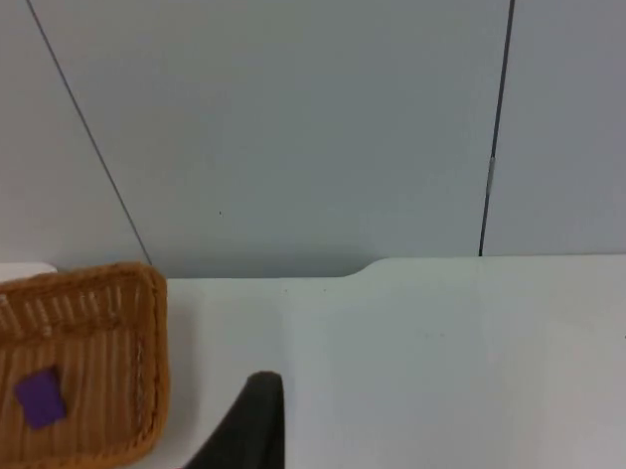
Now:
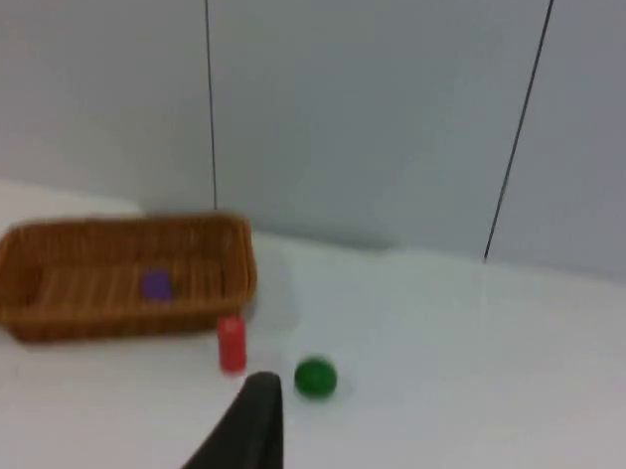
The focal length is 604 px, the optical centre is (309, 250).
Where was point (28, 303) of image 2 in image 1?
out of view
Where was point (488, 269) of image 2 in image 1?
[485, 267]
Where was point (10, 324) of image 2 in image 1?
out of view
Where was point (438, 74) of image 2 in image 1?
[375, 62]
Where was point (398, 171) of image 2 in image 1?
[352, 180]
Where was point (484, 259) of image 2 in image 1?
[479, 256]
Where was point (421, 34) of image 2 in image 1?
[340, 16]
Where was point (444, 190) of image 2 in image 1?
[414, 191]
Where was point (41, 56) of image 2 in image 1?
out of view
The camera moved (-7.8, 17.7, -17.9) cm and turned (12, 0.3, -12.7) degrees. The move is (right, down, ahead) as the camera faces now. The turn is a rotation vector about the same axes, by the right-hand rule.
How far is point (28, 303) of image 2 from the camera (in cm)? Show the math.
In image 1: out of view, so can't triangulate
Depth by eye ~ 72.1 cm
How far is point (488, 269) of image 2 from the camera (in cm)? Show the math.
In image 1: (485, 267)
Lens distortion: small
With the camera's turn undone = (485, 267) rotated by (-12, -0.3, 12.7) degrees = (465, 435)
Disparity in y = 435 - 269 = 166 px
Pixels from centre = 435 - 250 = 185 px
Depth = (focal length * move down - pixels from centre * move ahead) / disparity = (604 * 17.7 - 185 * (-17.9)) / 166 = (10690.8 - (-3311.5)) / 166 = 14002.3 / 166 = 84.4 cm
